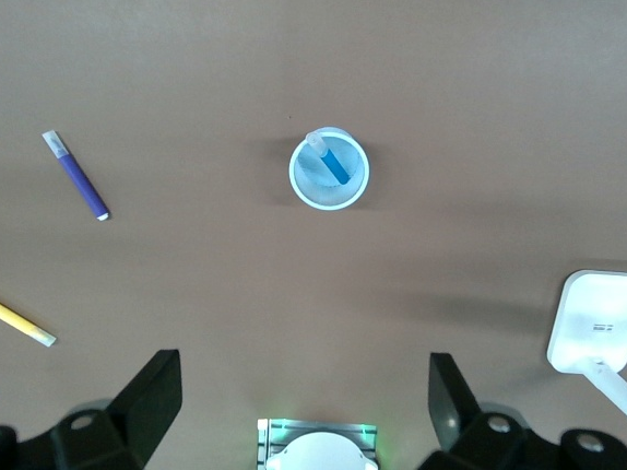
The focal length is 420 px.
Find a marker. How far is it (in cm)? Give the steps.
Position in the image: (66, 159)
Edges: (47, 131), (106, 219)
Size in pixels = √((106 - 47)² + (219 - 131)²) = 106 px
Real size ≈ 13.6 cm
Distance = focal length · real size / size in pixels = 420 · 13.6 / 106 = 53.9 cm
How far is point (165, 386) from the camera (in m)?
0.137
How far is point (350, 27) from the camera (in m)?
0.522
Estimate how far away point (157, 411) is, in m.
0.131
